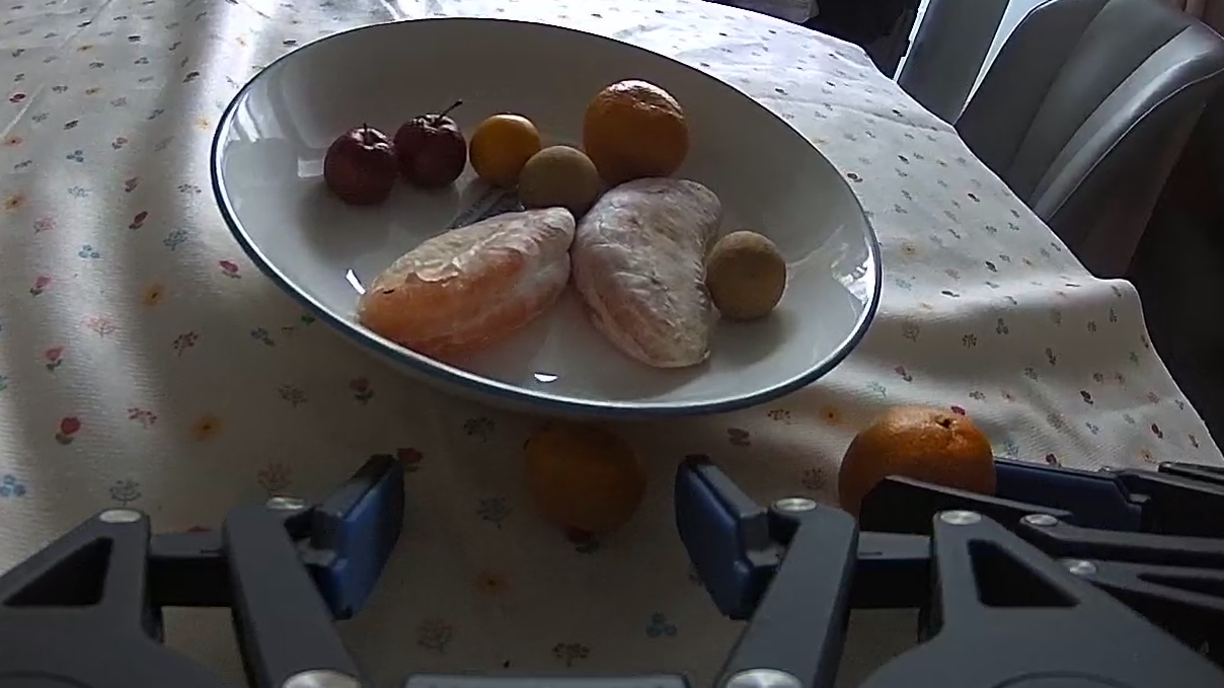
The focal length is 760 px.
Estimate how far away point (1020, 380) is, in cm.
24.6
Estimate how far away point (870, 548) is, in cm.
9.1
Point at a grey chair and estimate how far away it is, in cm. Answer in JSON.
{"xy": [1096, 90], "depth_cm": 86.0}
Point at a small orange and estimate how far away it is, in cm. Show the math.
Pixel: (586, 477)
Edges: (536, 507), (627, 446)
Size in pixels = sqrt((627 - 536)^2 + (507 - 446)^2) = 110 px
Real size ≈ 2.5 cm
Depth = focal length * real size / size in pixels = 760 * 2.5 / 110 = 17.3 cm
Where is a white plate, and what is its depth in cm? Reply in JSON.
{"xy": [269, 100], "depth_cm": 22.8}
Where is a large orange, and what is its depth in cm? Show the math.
Pixel: (635, 130)
Edges: (582, 140), (687, 121)
Size in pixels = sqrt((687 - 582)^2 + (140 - 121)^2) = 107 px
Real size ≈ 3.9 cm
Depth = focal length * real size / size in pixels = 760 * 3.9 / 107 = 27.7 cm
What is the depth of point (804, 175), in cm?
25.8
